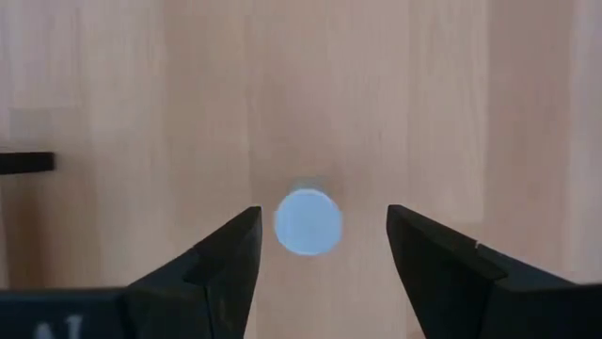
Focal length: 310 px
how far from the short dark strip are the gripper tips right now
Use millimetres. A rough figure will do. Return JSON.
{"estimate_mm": 171}
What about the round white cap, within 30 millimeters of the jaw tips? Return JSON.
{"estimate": true}
